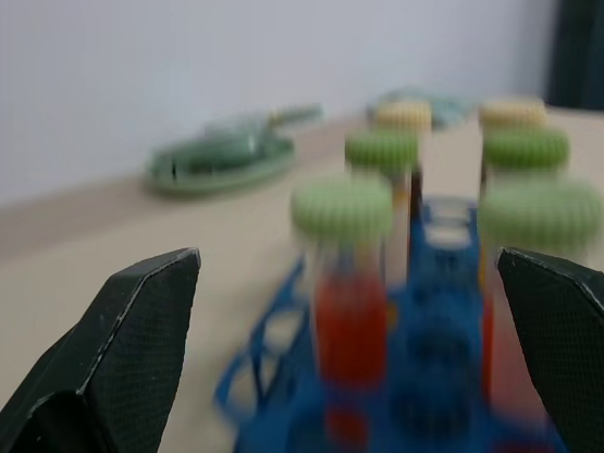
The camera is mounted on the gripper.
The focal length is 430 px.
From the camera's point of view, is pixel column 559, row 431 more than 4.4 cm away? Yes
From the camera's point of view, is the red tube at column 349, row 291 more than 20 cm away? No
From the camera's point of view, is pixel column 532, row 365 more than 3.6 cm away? Yes
